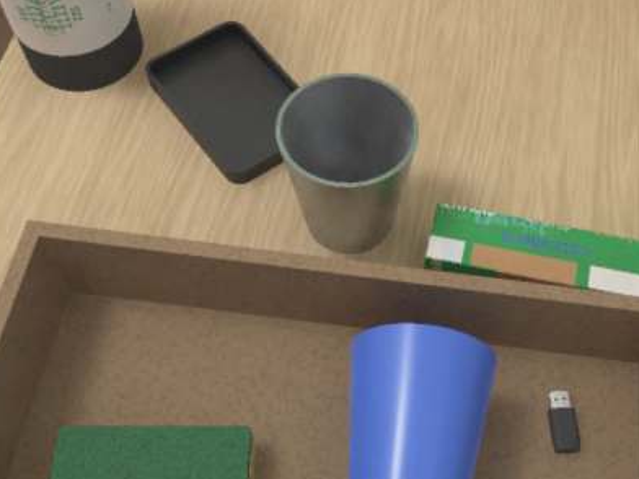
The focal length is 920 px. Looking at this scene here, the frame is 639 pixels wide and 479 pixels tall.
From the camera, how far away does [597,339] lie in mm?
572

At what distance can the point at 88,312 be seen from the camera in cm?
62.8

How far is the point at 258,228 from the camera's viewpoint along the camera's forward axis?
0.660 m

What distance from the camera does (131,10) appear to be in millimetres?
712

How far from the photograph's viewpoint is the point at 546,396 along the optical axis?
582mm

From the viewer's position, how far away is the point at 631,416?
1.878 ft

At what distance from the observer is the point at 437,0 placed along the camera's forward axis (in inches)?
30.25

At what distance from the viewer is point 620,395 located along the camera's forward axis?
1.904ft

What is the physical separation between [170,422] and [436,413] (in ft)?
0.590

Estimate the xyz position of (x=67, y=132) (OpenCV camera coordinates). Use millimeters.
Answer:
(-184, -79, 709)

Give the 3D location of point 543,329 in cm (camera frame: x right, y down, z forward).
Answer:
(14.1, 5.7, 57.2)
